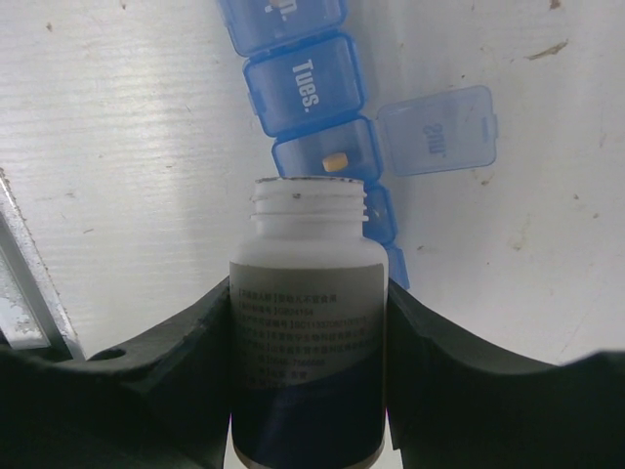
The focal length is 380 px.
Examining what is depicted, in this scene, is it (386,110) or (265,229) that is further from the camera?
(386,110)

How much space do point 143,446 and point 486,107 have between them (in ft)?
0.428

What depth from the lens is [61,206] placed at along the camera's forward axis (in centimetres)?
16.9

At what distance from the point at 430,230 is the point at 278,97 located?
9.8 cm

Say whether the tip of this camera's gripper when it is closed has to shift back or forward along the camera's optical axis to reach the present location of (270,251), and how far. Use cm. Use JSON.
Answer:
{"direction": "back", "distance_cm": 4.5}

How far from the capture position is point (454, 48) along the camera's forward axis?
0.150m

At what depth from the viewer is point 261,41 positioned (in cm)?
12.3

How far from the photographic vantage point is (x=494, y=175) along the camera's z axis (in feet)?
0.573

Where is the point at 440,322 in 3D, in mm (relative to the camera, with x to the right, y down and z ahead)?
(32, 22, 96)

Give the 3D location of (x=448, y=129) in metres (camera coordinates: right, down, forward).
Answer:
(0.047, -0.037, 0.131)

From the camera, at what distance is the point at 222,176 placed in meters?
0.168

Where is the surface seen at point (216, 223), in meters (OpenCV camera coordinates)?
(-0.046, -0.006, 0.177)

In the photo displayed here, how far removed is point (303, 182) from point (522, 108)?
11.6 cm

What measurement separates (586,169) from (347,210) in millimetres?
137

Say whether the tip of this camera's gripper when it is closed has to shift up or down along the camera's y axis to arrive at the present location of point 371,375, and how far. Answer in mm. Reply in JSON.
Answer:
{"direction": "down", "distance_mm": 22}

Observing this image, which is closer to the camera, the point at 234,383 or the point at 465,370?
the point at 465,370

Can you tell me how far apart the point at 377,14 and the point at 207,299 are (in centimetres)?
12.1

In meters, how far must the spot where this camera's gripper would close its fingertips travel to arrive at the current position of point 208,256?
0.062

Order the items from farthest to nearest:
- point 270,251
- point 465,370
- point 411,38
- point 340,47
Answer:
point 411,38 → point 340,47 → point 270,251 → point 465,370

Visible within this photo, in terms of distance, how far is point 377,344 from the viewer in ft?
0.362

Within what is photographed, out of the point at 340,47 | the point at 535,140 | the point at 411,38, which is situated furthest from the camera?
the point at 535,140

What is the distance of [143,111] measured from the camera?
0.154 meters

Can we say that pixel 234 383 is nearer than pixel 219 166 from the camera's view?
Yes

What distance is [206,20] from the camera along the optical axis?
14.1 centimetres

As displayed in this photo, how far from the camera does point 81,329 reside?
200 mm

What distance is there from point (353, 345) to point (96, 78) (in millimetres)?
140

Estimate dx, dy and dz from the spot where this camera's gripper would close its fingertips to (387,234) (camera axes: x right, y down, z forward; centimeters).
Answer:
(3.2, -1.9, 1.1)
